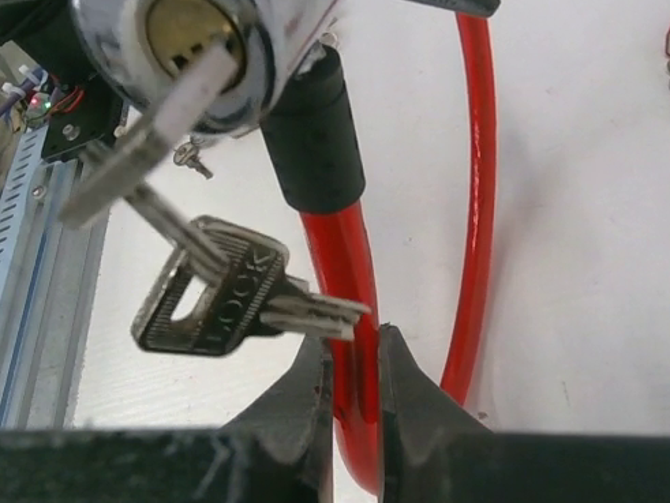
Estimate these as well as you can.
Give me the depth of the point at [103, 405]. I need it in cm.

30.8

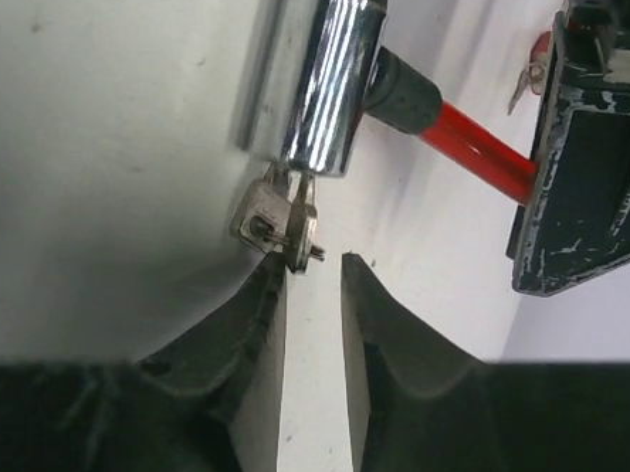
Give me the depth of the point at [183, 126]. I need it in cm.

11.5

